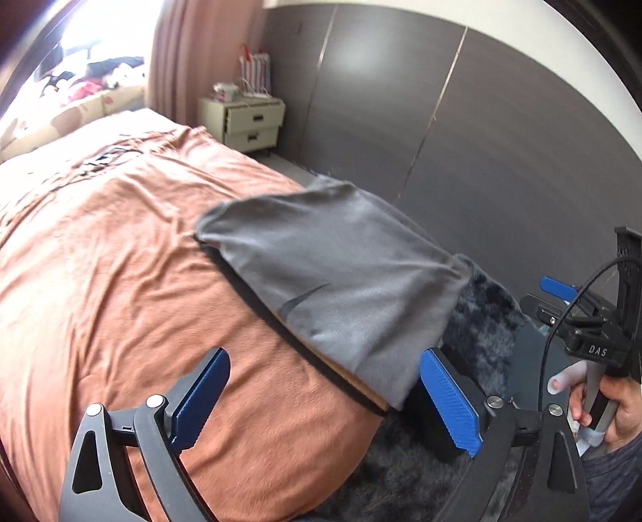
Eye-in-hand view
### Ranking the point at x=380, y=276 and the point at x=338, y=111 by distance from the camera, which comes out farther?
The point at x=338, y=111.

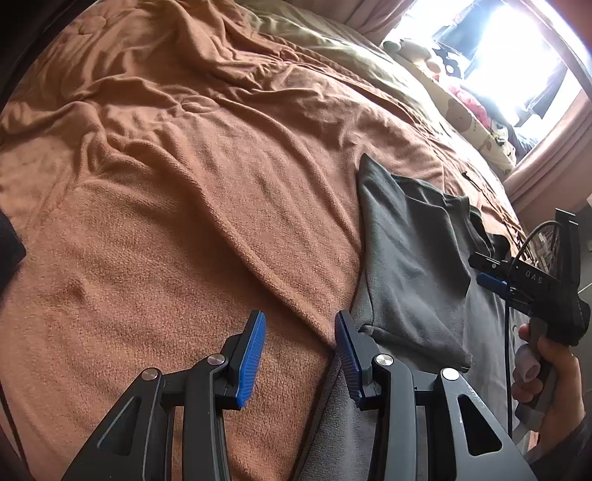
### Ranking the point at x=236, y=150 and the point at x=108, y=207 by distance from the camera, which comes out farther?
The point at x=236, y=150.

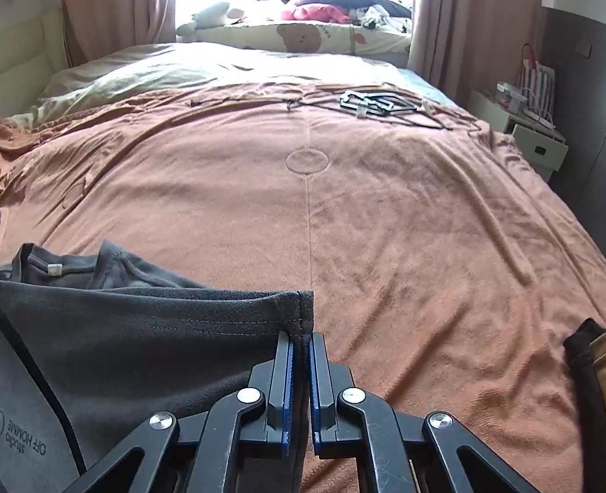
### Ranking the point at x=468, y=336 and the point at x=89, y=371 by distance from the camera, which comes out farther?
The point at x=468, y=336.

